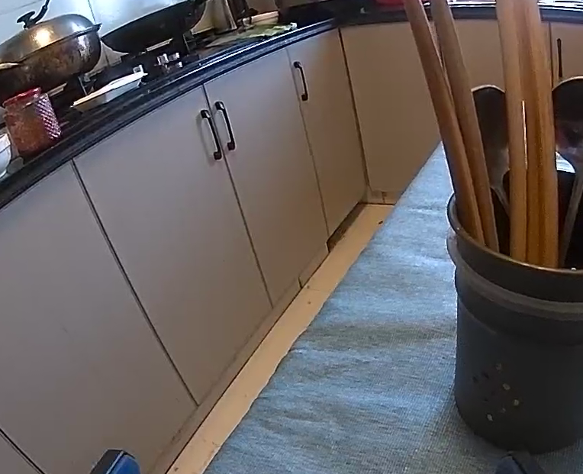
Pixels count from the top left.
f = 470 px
The surface at <191, 161> lies at roughly 1028 millimetres from the camera.
Along the camera's viewing axis, the surface at <252, 56> is 1169 millimetres out.
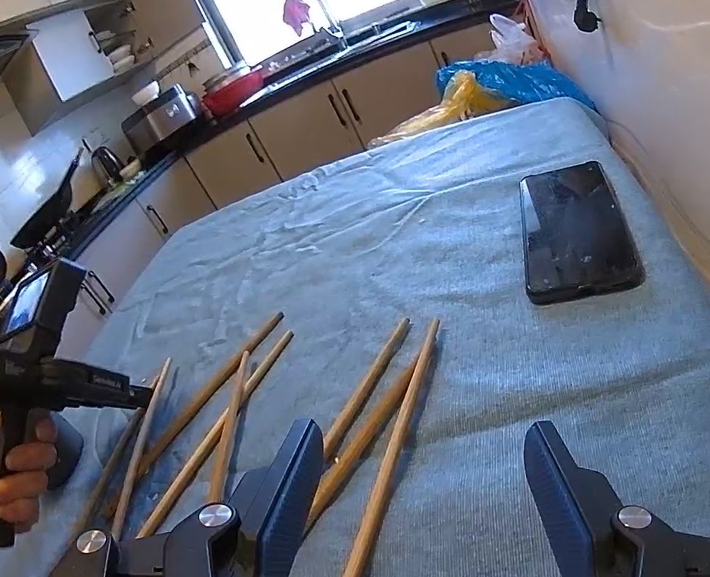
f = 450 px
The surface at <482, 152> lies at roughly 467 millimetres from the camera.
Along the camera's viewing axis, the surface at <372, 30> is 1694 millimetres out.
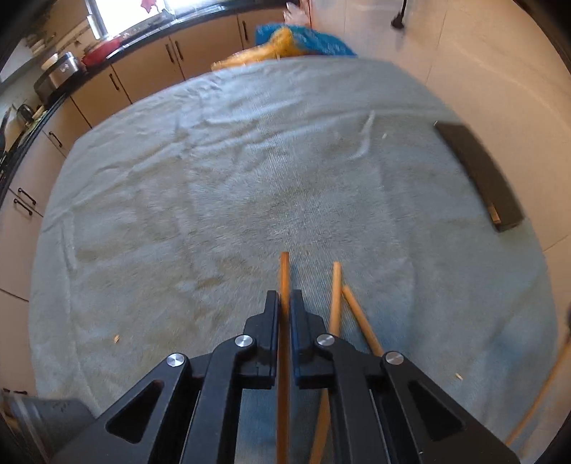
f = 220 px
The surface at <128, 304> lies at roughly 139 millimetres from the camera.
Along the camera's viewing axis, the surface at <178, 247> is 159 millimetres out.
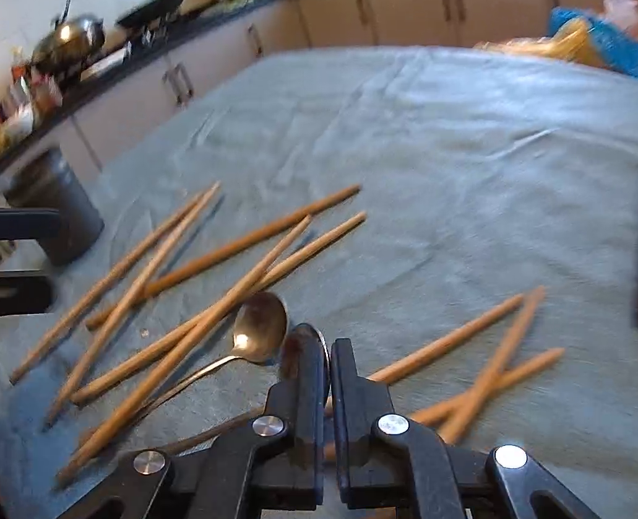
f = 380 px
The surface at <401, 218> lies at roughly 249 millimetres from the camera.
Along the camera's viewing axis, the surface at <140, 178> is 403 millimetres out.
